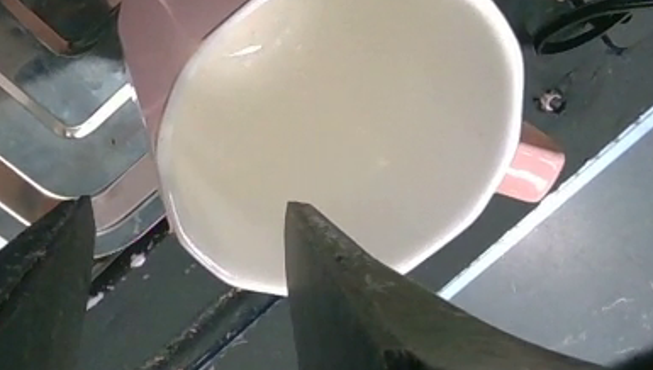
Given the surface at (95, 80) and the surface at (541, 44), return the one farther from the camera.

the surface at (541, 44)

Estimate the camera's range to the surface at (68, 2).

~0.230 m

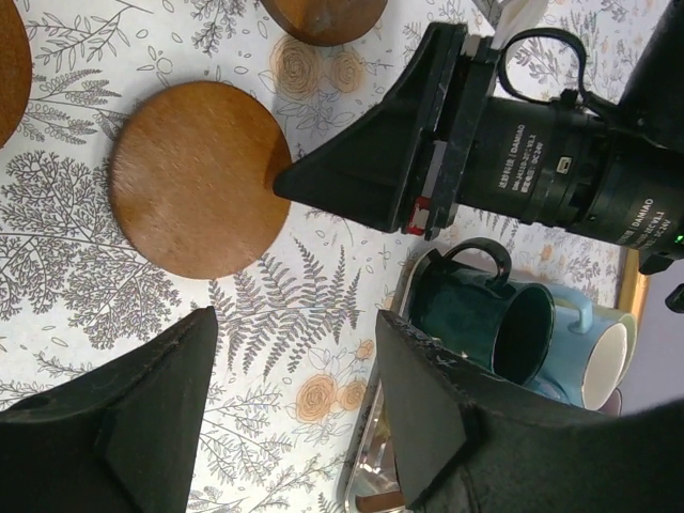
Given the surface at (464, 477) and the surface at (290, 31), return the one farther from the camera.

the surface at (290, 31)

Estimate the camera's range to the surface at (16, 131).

~0.195 m

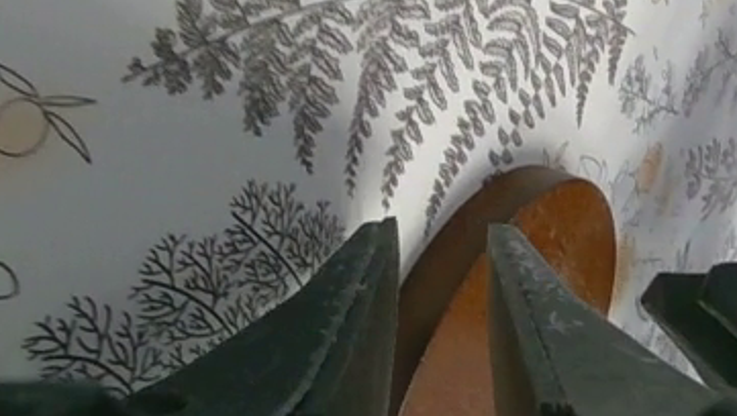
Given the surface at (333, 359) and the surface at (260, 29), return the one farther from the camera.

the surface at (260, 29)

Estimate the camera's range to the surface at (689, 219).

~0.336 m

